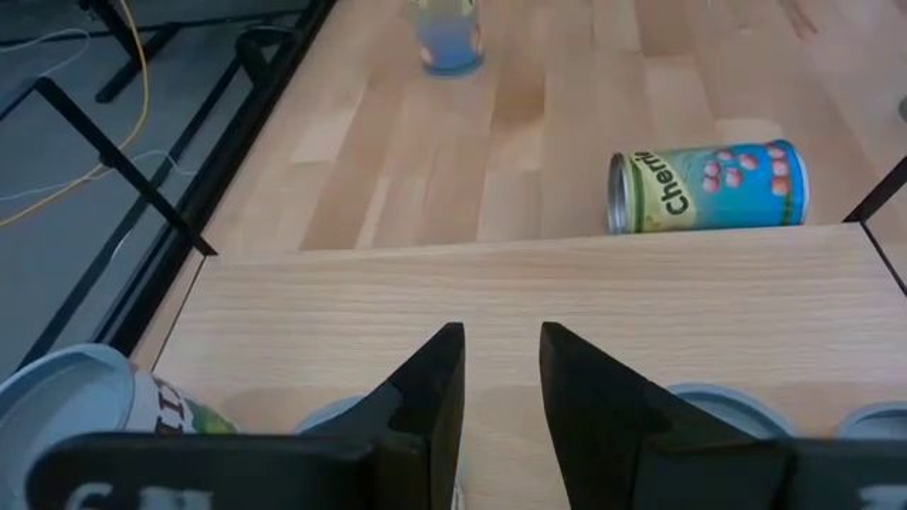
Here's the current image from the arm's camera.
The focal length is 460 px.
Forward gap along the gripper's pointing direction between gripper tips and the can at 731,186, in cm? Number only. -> 16.2
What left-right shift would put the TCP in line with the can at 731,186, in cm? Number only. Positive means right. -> +14.5
